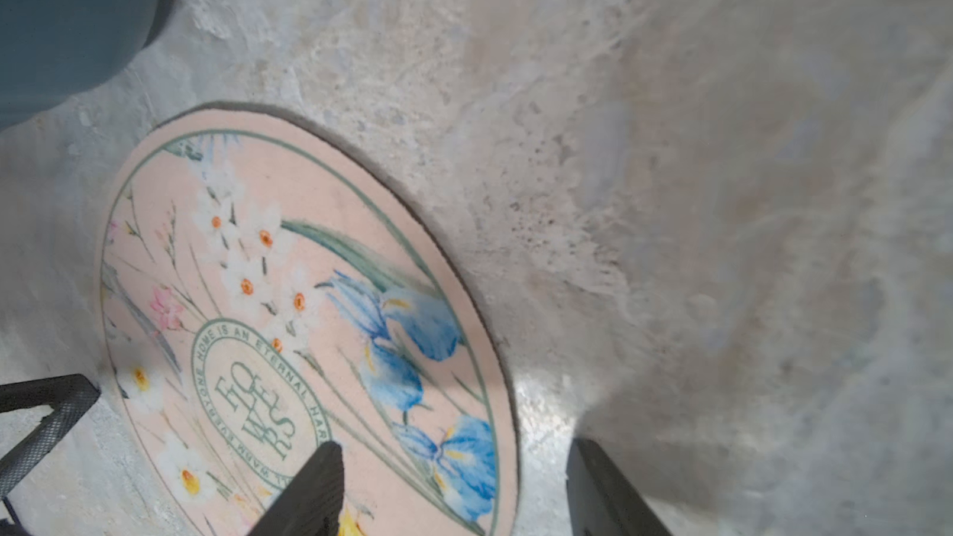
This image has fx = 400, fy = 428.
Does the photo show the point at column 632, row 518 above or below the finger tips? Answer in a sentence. In the photo, the point at column 632, row 518 is below the finger tips.
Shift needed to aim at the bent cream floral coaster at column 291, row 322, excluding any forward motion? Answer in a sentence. I'd say 5.3 cm left and 0.6 cm up.
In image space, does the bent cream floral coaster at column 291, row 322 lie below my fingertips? No.
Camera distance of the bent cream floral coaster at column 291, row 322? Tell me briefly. Depth: 12.5 cm.
